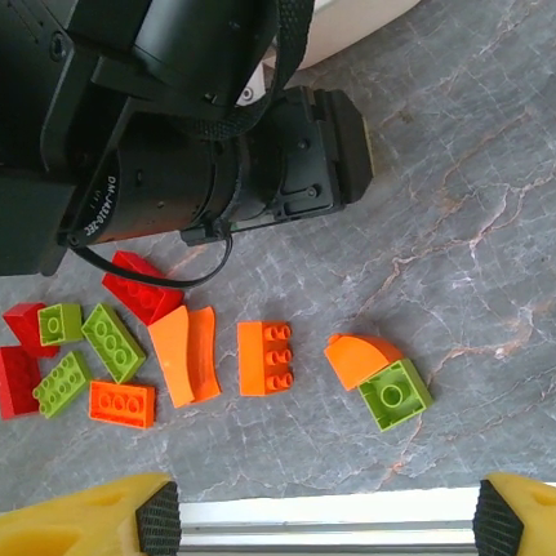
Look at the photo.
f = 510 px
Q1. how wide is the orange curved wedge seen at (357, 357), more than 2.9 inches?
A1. no

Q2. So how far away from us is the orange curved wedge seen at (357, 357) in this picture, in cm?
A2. 29.4

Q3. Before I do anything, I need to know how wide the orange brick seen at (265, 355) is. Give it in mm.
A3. 36

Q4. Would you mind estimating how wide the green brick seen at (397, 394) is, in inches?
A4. 1.3

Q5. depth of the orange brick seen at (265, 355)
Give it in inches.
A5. 12.8

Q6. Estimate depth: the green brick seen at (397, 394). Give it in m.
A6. 0.297

